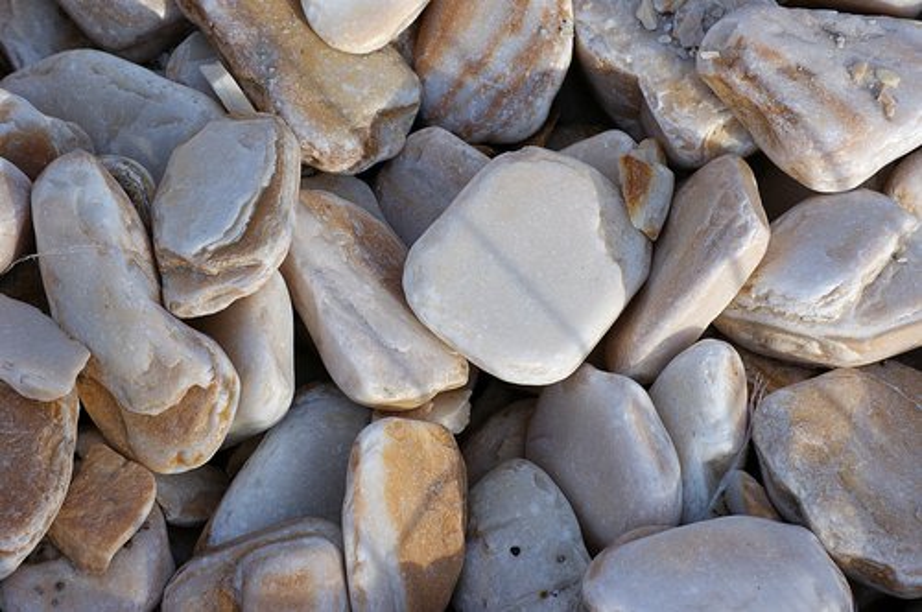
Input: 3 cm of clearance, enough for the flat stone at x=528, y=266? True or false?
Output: false
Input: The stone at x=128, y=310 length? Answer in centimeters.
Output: about 8.8 cm
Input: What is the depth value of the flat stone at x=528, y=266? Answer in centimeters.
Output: about 48.1 cm
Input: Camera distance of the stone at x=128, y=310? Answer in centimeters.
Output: about 46.0 cm
